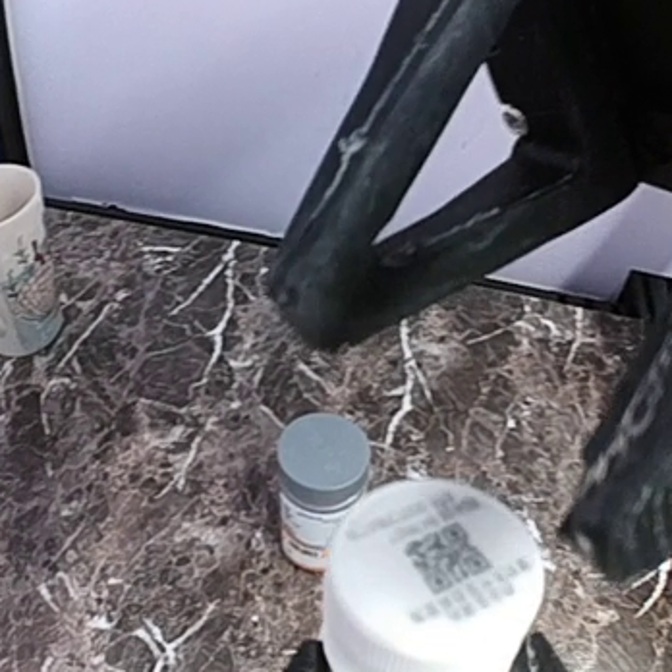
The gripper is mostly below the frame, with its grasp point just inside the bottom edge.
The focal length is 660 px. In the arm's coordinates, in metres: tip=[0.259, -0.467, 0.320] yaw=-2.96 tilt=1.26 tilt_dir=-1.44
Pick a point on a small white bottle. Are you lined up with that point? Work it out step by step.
Small white bottle: at (435, 576)
Where the gripper would land if lowered straight down: (424, 665)
Gap right in the picture ≈ -0.004 m
Gap up in the picture ≈ 0.001 m
Picture right, in the arm's axes = (cos(yaw), sin(yaw)) = (cos(-2.96), sin(-2.96)) = (-0.984, -0.181)
Picture up, in the arm's axes = (-sin(yaw), cos(yaw)) = (0.181, -0.984)
Move = gap right × picture right + gap up × picture up = -0.004 × (-0.984, -0.181) + 0.001 × (0.181, -0.984) = (0.004, 0.000) m
Goal = tip + move = (0.259, -0.467) + (0.004, 0.000) = (0.263, -0.467) m
Length of the move = √(0.004² + 0.000²) = 0.004 m
Lined up (within 0.02 m)? 0.004 < 0.02, so yes
